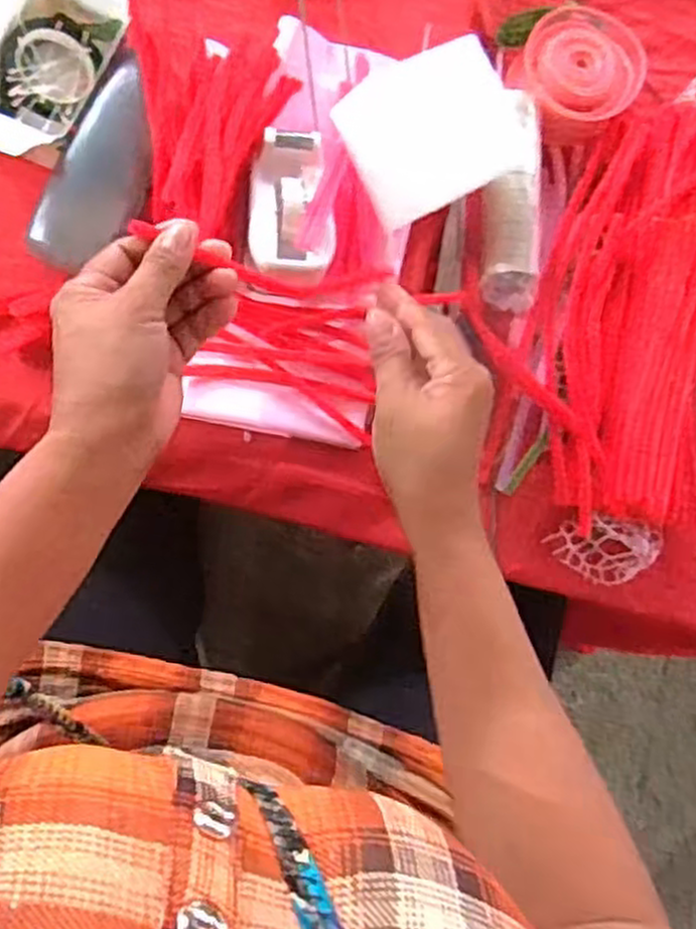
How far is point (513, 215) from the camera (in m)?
0.520
